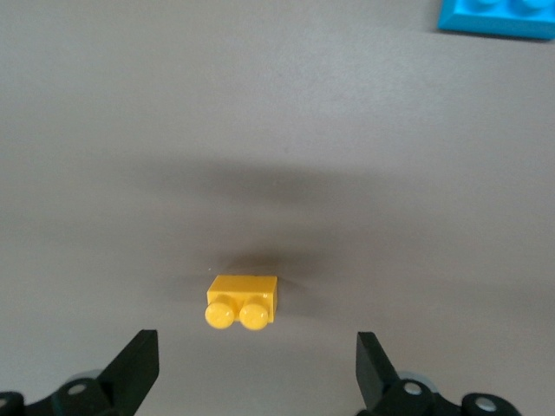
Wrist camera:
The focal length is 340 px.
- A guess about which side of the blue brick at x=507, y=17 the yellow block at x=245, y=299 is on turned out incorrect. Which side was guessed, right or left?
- right
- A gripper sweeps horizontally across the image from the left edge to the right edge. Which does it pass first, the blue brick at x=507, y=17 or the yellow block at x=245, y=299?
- the yellow block
